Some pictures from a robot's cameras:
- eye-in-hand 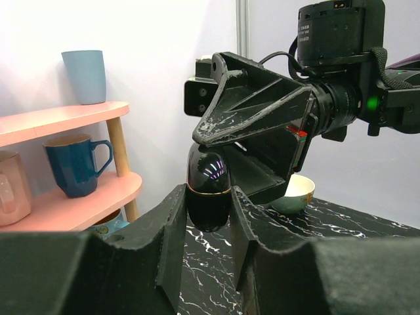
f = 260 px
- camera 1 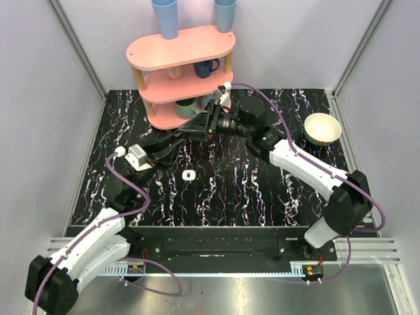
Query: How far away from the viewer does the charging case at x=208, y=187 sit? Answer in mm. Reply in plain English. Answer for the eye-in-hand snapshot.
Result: About 123 millimetres.
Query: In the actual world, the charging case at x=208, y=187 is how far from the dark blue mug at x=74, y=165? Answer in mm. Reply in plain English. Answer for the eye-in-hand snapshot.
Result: ~425 millimetres
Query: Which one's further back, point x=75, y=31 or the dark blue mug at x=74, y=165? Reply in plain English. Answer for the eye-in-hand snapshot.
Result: Point x=75, y=31 sits farther back.
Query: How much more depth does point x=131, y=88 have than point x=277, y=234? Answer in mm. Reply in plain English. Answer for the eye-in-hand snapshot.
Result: Around 584 millimetres, I think.
